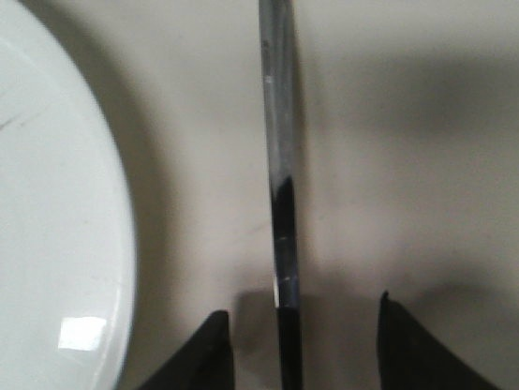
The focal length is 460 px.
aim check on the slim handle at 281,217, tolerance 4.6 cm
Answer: yes
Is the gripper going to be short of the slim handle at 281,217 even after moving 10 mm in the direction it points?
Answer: yes
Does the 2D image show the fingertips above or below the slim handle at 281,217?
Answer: below
